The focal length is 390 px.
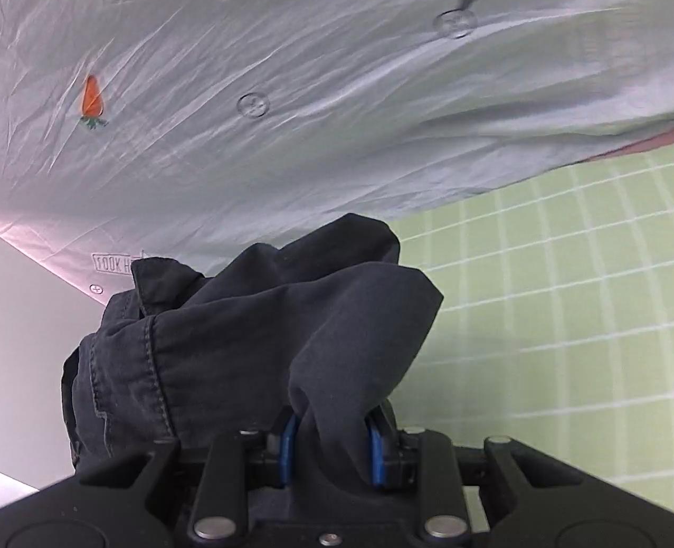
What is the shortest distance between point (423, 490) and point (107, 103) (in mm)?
430

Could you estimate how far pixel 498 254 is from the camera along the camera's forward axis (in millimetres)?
314

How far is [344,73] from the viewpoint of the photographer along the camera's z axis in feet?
0.993

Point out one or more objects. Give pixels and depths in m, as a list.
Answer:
- green grid mat [589, 321]: 0.230 m

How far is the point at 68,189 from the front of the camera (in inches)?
17.66

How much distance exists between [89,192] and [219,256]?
0.713ft

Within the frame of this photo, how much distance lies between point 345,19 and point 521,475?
0.312m

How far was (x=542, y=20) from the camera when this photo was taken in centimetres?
22.5

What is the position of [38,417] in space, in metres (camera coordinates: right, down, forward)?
(-0.529, 0.236, 0.510)

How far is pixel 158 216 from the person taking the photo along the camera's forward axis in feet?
1.660

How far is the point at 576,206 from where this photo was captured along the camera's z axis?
11.20 inches

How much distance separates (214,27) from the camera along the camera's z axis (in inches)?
10.71

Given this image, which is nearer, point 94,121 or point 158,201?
point 94,121

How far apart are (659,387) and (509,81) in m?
0.255

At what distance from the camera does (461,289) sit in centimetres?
31.8

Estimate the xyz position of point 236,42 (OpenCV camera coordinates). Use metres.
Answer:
(-0.084, -0.199, 0.285)

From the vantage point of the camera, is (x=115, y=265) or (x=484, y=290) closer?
(x=484, y=290)

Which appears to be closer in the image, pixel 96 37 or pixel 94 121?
pixel 96 37
